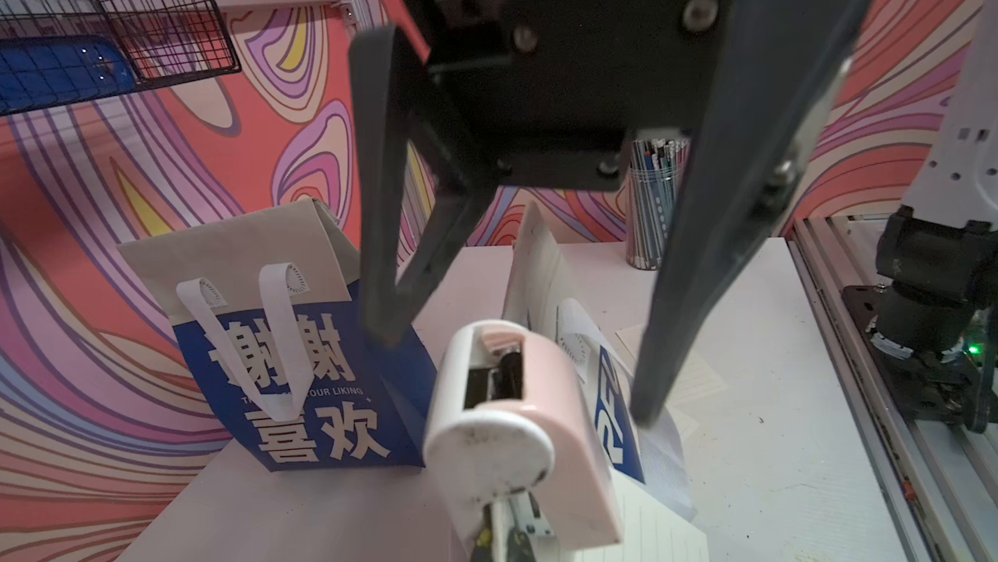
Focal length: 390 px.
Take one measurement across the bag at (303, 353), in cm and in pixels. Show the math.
Physical size ≈ 24.9 cm
Opposite edges: (226, 220), (368, 465)
Size in pixels = √((368 − 226)² + (465 − 220)²) = 283 px
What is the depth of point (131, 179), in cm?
44.5
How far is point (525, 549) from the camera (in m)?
0.085
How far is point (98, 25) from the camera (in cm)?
38.9
